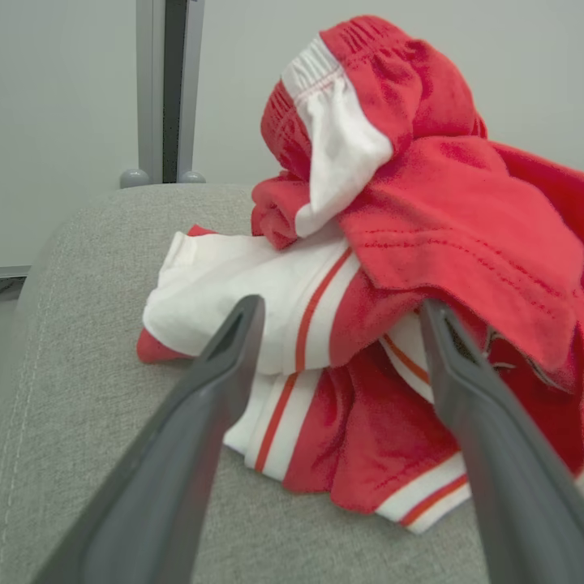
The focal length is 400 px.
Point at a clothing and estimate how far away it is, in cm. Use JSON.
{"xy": [397, 267], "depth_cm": 10.6}
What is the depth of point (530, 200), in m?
0.120
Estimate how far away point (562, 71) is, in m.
0.765
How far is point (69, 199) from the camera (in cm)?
55.7
